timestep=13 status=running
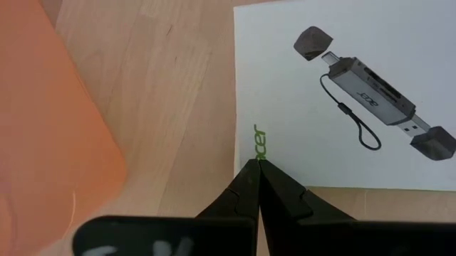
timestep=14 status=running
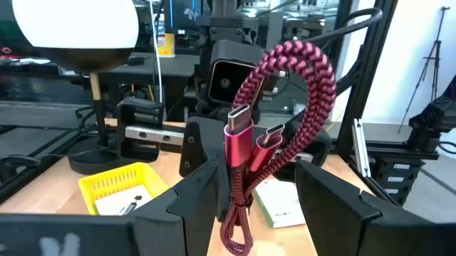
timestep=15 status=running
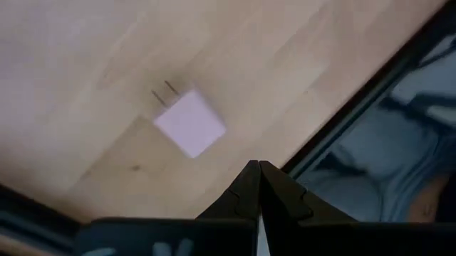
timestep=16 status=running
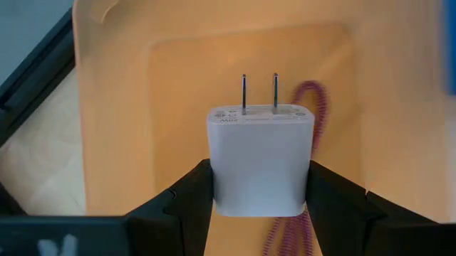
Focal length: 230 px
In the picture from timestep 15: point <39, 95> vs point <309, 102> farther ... point <309, 102>
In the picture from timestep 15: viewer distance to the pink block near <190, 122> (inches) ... 6.7
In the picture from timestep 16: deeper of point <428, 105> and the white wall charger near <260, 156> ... point <428, 105>
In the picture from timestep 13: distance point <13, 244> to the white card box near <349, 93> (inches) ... 7.4
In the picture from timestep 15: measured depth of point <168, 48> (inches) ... 6.8
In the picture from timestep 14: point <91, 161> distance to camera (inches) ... 19.3
